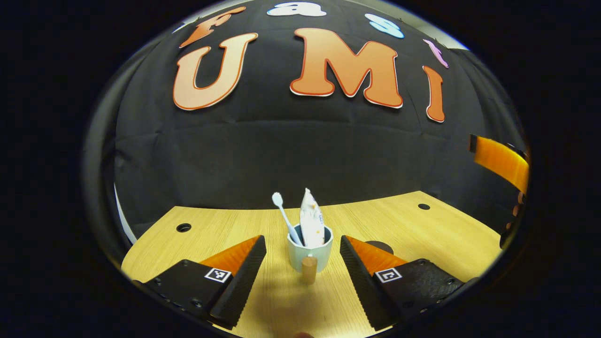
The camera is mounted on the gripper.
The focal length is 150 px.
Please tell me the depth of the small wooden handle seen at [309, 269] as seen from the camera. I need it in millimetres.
I'd estimate 174 millimetres.
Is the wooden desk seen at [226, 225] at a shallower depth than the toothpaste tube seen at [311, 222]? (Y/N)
N
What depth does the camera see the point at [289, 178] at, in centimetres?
The point at [289, 178] sits about 46.9 centimetres away.
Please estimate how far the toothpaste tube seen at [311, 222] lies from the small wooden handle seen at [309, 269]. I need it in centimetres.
Close to 8.6 centimetres.
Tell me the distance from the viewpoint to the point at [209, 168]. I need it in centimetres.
43.0 centimetres or so.
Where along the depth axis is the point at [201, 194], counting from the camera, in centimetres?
Roughly 46.7 centimetres from the viewpoint.
